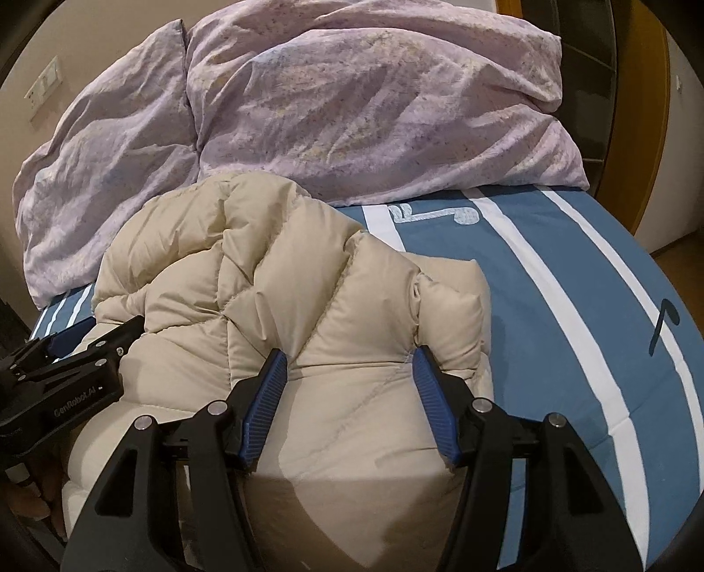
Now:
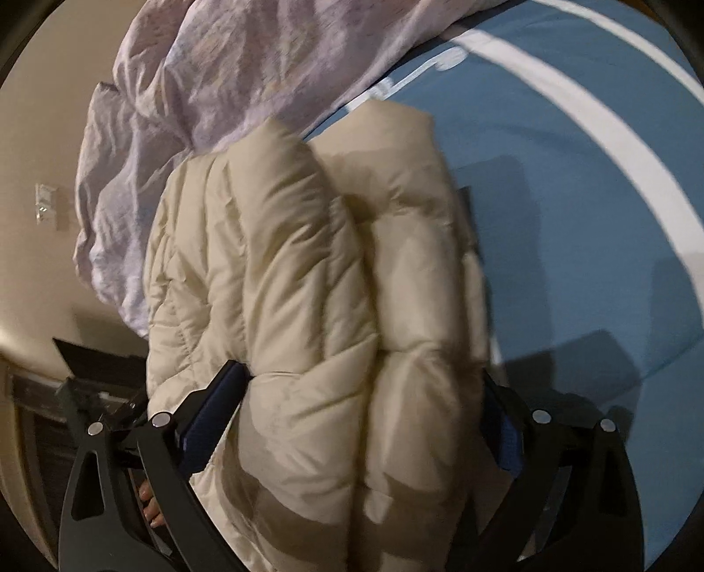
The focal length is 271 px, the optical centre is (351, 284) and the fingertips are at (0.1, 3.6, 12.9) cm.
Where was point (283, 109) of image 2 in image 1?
[310, 177]
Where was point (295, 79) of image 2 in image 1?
[339, 160]
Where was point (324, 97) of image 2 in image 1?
[345, 188]
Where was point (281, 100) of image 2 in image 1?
[315, 169]
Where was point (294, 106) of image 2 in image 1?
[320, 180]
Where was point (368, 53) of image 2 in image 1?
[406, 176]
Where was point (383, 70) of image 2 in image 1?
[408, 196]
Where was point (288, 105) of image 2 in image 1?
[317, 177]
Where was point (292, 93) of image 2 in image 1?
[328, 169]
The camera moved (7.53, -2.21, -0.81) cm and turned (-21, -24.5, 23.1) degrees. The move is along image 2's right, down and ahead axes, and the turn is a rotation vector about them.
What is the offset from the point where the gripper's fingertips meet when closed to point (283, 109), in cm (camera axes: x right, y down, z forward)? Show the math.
In image 1: (310, 177)
Lens distortion: too large to triangulate
Depth by eye ≈ 24.6 cm
Right of the camera ≈ -7.5 cm
Down from the camera ≈ -19.3 cm
Offset = (right, down, depth) − fingertips = (-7.5, -19.3, 24.6) − (0.1, 3.6, 12.9) = (-7.6, -22.9, 11.7) cm
Between the fingers? no
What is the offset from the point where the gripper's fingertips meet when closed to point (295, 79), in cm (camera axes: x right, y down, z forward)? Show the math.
In image 1: (339, 160)
Lens distortion: too large to triangulate
Depth by eye ≈ 21.5 cm
Right of the camera ≈ -5.7 cm
Down from the camera ≈ -21.1 cm
Offset = (right, down, depth) − fingertips = (-5.7, -21.1, 21.5) − (0.1, 3.6, 12.9) = (-5.8, -24.7, 8.6) cm
Between the fingers? no
